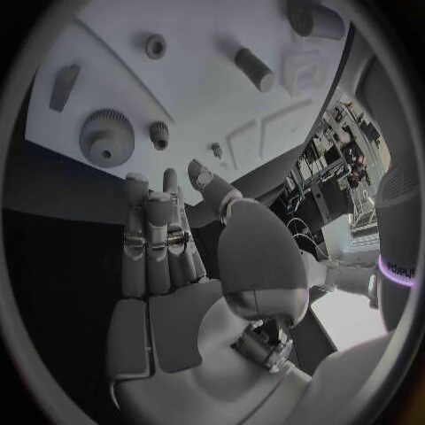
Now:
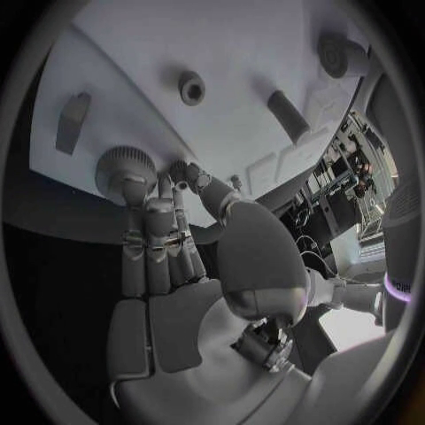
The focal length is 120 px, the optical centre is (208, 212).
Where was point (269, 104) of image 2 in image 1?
[237, 62]
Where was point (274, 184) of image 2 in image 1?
[259, 159]
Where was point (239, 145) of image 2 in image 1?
[214, 107]
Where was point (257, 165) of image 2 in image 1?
[237, 132]
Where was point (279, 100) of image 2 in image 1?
[245, 56]
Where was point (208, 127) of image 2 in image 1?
[179, 86]
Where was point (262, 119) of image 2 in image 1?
[233, 78]
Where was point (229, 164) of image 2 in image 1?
[207, 129]
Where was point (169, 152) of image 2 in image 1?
[147, 113]
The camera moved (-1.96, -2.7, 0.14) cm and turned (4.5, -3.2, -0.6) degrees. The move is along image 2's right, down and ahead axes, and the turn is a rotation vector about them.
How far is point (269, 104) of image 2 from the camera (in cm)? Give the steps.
Match in image 1: (237, 62)
Lens distortion: too large to triangulate
Depth ≈ 7.5 cm
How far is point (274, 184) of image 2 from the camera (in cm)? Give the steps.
Match in image 1: (259, 159)
Lens distortion: too large to triangulate
Depth ≈ 27.2 cm
